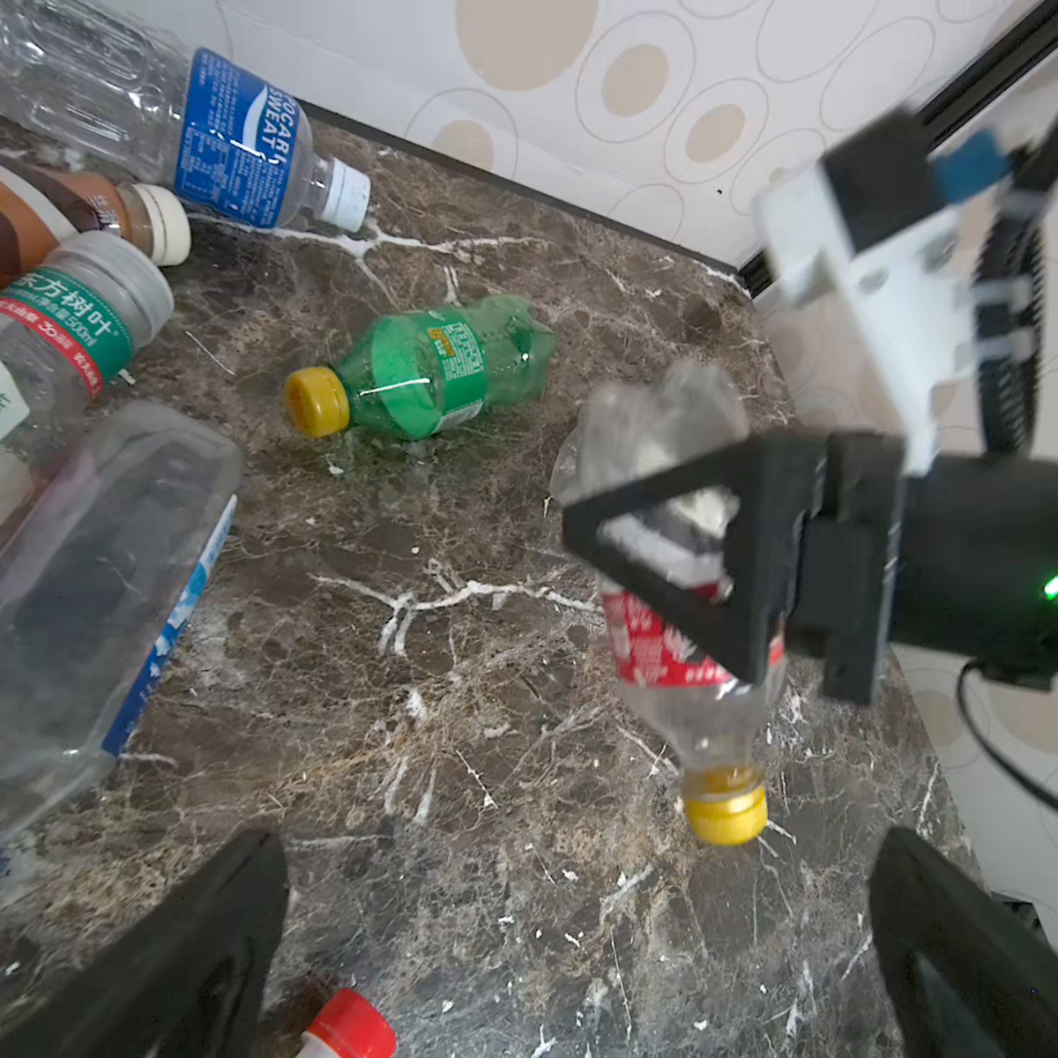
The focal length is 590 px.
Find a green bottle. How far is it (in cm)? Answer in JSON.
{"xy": [442, 371], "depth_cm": 30.4}
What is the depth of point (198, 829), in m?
0.23
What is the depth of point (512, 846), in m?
0.30
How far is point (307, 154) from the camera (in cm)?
30.7
